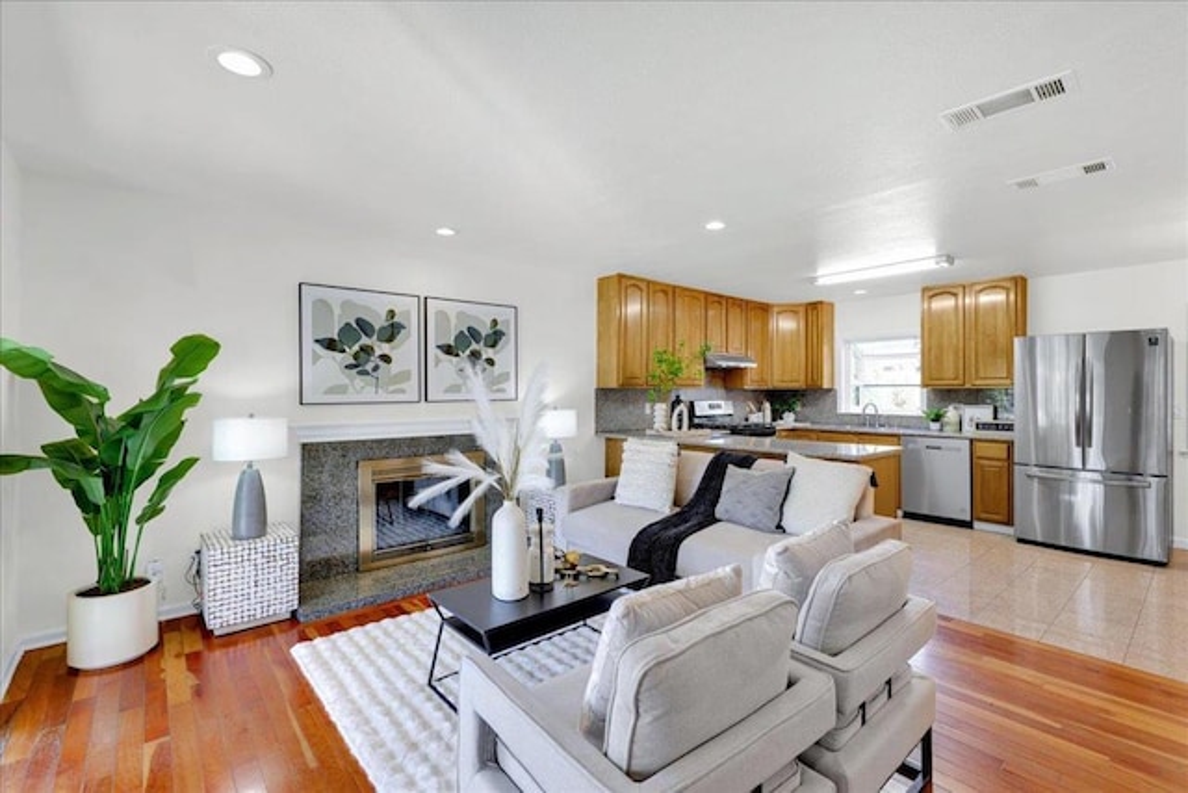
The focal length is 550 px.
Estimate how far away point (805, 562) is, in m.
1.62
